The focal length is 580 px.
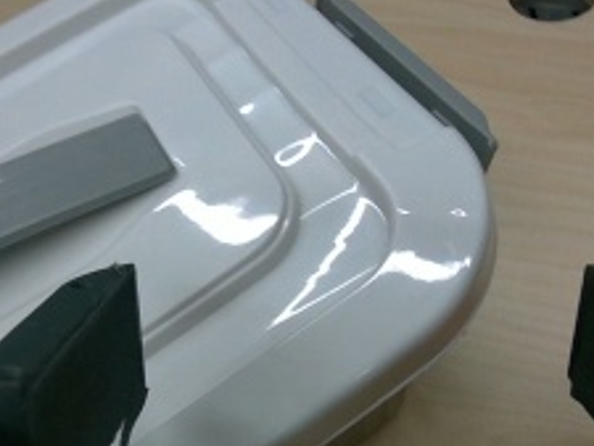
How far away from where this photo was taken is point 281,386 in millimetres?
126

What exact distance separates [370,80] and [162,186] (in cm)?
6.4

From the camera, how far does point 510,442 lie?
0.699ft

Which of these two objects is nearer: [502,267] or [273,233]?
[273,233]

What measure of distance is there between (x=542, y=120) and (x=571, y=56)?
4.7 cm

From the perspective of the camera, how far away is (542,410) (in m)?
0.216

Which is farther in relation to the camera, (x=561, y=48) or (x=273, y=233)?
(x=561, y=48)

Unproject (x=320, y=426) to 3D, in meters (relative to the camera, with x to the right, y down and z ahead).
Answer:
(0.005, 0.044, 0.123)

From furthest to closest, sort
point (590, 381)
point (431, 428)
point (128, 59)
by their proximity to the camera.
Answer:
point (431, 428)
point (128, 59)
point (590, 381)

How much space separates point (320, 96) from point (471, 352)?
13.3 cm

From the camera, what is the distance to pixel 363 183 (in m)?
0.149

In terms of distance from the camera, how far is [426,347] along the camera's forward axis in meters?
0.126

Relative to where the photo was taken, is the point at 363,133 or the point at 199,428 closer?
the point at 199,428

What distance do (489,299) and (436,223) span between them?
0.125 meters

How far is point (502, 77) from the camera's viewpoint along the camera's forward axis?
0.311m

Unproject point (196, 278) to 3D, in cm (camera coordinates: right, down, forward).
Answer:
(-2.5, 1.4, 14.4)

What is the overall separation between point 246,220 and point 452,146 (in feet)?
0.182

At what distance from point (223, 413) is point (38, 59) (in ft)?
0.449

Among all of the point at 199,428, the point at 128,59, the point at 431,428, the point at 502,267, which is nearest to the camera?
the point at 199,428

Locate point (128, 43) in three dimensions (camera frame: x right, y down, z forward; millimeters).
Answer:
(-54, -58, 190)

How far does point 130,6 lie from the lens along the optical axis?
0.641 ft

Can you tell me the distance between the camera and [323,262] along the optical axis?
141mm

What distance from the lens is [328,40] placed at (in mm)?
170
